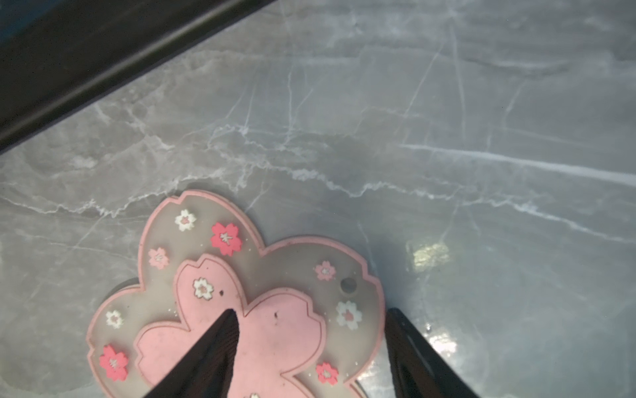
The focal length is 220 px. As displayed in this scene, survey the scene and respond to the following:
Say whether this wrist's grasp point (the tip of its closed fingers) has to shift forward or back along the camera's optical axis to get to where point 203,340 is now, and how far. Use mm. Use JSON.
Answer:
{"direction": "back", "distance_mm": 20}

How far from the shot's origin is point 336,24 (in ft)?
0.31

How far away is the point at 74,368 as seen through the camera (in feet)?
0.41

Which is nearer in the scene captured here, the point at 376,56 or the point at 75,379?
the point at 376,56

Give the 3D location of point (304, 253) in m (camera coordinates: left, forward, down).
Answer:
(0.003, 0.101, 0.025)

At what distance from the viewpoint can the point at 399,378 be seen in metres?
0.08

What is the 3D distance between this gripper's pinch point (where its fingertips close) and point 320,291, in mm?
12

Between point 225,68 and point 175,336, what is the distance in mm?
125

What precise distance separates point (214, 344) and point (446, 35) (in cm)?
13.7

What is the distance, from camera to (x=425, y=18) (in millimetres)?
89

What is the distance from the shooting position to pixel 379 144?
0.10 metres

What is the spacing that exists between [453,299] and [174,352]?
136 millimetres

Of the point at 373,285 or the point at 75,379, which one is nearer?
the point at 373,285

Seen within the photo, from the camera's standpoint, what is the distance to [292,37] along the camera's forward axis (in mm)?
97

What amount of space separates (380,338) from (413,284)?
0.090 ft

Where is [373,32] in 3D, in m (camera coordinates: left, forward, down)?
(-0.026, 0.092, -0.062)

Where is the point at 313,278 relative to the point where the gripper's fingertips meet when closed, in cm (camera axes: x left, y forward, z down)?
(0.0, 0.6, -1.5)

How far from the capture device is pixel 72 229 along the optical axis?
0.12 metres

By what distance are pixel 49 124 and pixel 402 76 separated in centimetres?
17.8

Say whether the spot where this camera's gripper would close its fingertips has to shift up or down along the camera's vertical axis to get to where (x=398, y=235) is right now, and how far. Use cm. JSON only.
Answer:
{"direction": "up", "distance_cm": 3.4}

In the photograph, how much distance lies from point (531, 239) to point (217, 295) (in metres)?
0.14

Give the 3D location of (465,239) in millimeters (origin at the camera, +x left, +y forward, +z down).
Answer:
(-64, 92, 17)

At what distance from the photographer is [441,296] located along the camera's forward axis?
0.09m

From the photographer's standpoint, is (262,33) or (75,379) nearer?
(262,33)

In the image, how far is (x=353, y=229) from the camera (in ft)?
0.32
